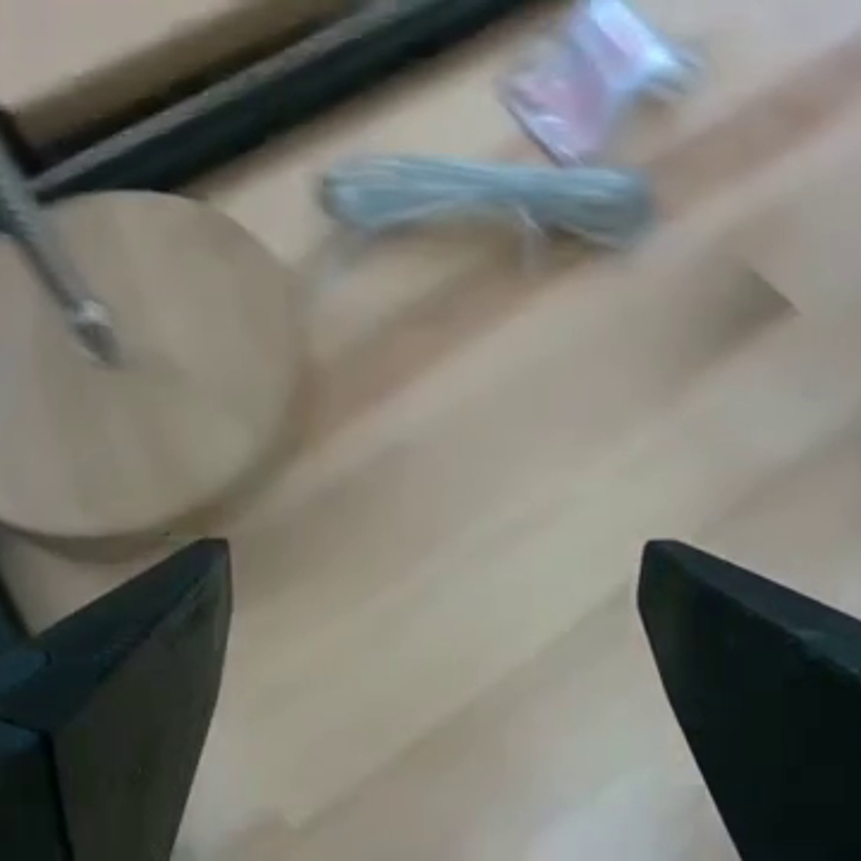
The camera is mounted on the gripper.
Query: Tell me which way, left or right, the TCP should go for the dark rod at pixel (5, 166).
Result: The dark rod at pixel (5, 166) is positioned to the gripper's left.
Query: Which way to the small red packet at pixel (601, 68) from the tool tip, left or right?
Result: Relative to the end effector, the small red packet at pixel (601, 68) falls on the right.
Query: How much does the wrist need to advance for the fingertips to be even with the dark rod at pixel (5, 166) (centimeters)?
Result: Ignoring sideways offset, the dark rod at pixel (5, 166) is ahead of the fingertips along the tool axis by 10.1 cm.
Query: What's the end-effector-frame vertical offset between the gripper's line and the dark rod at pixel (5, 166) (centimeters)?
Result: The end-effector-frame vertical offset from the gripper line to the dark rod at pixel (5, 166) comes out to 5.3 cm up.
